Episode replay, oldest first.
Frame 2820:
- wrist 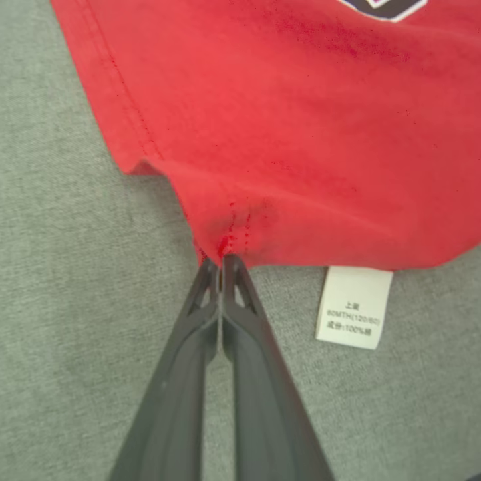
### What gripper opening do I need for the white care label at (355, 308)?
~0.027 m.

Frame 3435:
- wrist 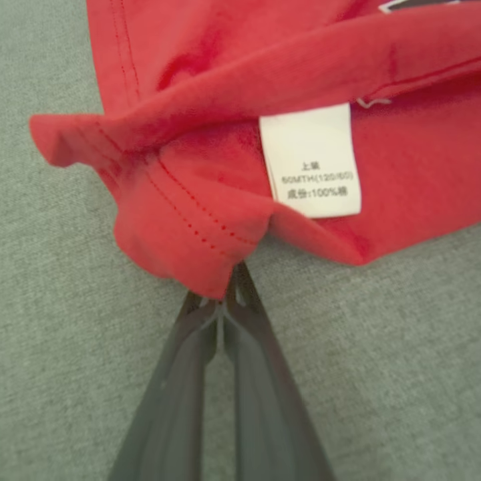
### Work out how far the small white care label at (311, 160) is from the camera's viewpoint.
~0.095 m.

